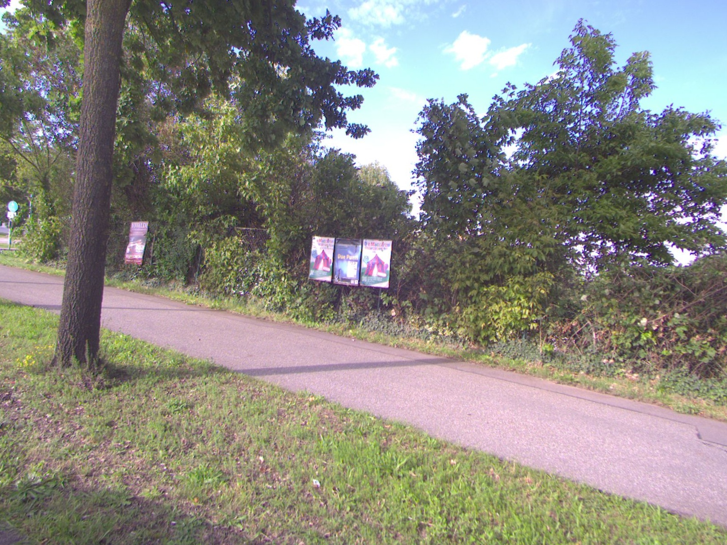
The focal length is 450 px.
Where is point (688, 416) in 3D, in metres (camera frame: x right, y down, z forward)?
(3.87, 1.66, 5.34)

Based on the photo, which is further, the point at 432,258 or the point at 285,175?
the point at 285,175

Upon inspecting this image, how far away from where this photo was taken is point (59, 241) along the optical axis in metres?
14.9

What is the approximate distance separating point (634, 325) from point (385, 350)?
3628mm

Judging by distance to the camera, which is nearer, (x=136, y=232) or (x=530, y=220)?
(x=530, y=220)

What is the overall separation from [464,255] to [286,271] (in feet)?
12.4

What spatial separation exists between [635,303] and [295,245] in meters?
6.22

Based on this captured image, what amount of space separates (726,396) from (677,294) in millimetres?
1443

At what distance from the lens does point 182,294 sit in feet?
36.9

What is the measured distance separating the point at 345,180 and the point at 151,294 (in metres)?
5.89

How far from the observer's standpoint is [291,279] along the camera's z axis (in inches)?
376

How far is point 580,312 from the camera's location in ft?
25.9

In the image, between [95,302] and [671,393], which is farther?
[671,393]

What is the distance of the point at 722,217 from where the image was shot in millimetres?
8048

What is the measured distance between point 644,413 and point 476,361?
2.31 metres

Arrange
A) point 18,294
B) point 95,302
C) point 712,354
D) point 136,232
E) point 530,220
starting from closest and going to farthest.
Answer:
point 95,302, point 712,354, point 530,220, point 18,294, point 136,232

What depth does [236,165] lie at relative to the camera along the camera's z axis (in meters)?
10.4

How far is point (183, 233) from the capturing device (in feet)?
38.3

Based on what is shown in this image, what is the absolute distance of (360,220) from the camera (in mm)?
8883

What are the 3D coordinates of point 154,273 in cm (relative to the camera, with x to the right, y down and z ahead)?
(-574, 3, 1223)

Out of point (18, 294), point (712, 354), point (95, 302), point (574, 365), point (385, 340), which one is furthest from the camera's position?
point (18, 294)

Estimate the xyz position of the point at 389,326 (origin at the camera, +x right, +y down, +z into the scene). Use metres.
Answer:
(0.47, 0.96, 8.35)

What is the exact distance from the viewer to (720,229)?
25.2ft
